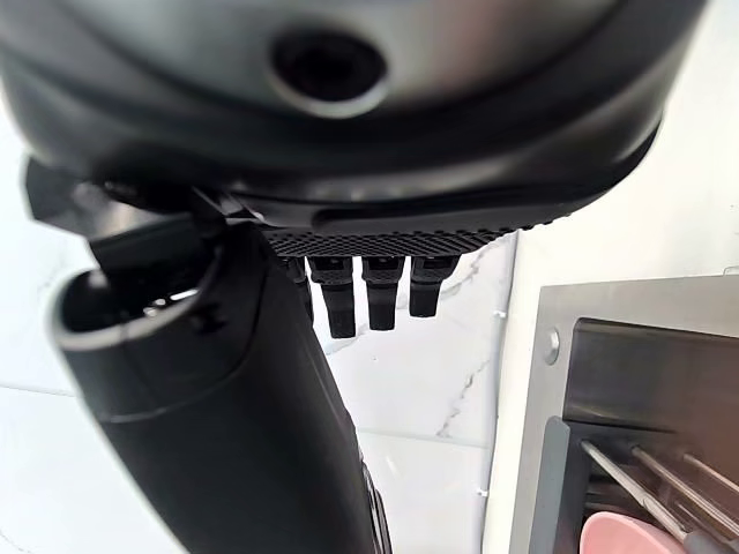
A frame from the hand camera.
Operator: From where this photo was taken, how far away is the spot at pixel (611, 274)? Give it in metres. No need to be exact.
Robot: About 0.25 metres.
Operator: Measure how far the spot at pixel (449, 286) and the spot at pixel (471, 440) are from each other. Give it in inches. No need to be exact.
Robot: About 9 inches.
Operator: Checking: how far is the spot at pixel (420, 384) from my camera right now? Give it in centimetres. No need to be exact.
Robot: About 52 centimetres.
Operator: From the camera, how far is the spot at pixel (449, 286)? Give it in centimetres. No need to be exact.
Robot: About 50 centimetres.
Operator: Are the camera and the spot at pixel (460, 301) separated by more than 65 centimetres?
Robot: No.
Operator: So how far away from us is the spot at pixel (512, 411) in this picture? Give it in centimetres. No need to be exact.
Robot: About 50 centimetres.
